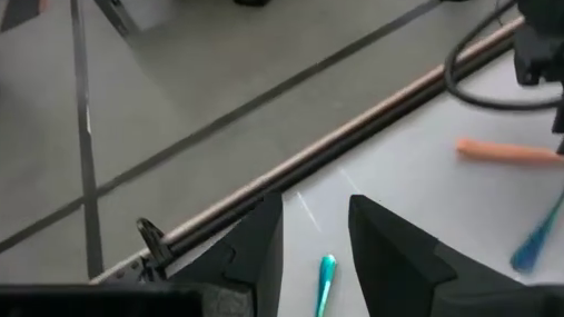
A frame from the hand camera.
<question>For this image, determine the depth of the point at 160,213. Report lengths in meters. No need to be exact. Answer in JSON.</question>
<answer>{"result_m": 1.61}</answer>
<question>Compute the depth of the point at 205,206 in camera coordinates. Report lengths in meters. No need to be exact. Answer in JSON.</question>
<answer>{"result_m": 1.56}</answer>
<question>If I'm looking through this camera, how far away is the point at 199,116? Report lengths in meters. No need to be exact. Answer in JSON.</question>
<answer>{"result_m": 1.92}</answer>
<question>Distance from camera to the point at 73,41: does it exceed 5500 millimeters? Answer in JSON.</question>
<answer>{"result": false}</answer>
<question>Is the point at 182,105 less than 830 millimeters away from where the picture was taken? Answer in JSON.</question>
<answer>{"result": false}</answer>
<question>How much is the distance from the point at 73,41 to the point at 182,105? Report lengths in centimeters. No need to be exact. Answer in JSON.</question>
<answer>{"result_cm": 155}</answer>
